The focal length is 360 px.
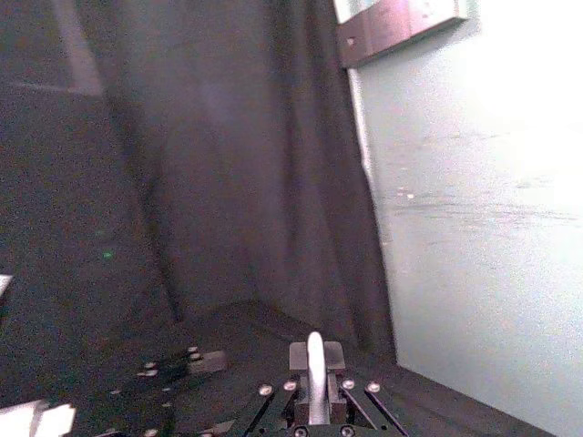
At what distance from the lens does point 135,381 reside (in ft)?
1.042

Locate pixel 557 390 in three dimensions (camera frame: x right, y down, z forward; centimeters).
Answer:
(45.9, 29.5, 61.3)

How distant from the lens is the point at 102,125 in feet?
2.120

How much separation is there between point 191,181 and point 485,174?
1.829ft

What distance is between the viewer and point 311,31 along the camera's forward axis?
757mm

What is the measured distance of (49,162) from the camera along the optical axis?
0.614m

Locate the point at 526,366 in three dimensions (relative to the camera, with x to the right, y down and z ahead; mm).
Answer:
(427, 268, 646)

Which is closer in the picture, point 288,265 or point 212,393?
point 212,393

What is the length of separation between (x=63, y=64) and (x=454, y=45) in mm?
672

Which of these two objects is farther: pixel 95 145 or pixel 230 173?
pixel 230 173

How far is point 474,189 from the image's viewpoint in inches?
25.45

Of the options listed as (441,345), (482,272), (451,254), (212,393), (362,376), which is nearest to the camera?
(362,376)

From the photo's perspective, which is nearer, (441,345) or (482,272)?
(482,272)

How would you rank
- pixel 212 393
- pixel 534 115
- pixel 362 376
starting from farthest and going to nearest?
pixel 534 115, pixel 212 393, pixel 362 376

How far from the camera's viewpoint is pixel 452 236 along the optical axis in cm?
70.3

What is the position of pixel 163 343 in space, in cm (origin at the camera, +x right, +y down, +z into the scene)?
(-24.1, 23.6, 67.6)

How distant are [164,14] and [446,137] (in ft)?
1.908

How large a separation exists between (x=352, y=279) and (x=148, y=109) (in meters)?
0.573

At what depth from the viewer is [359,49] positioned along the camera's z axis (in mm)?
723

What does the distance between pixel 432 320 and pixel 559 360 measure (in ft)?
0.778

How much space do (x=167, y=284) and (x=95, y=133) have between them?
32.3cm

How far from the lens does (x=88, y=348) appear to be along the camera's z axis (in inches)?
26.60

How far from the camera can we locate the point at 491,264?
2.140 feet
